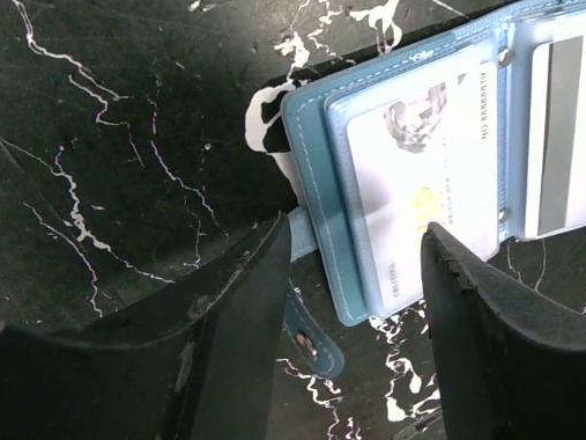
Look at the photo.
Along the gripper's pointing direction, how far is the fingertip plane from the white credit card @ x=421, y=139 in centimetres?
2.6
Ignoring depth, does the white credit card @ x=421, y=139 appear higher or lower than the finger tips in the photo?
higher
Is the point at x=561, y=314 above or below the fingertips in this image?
below
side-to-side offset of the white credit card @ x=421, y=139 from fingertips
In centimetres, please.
2.2 right
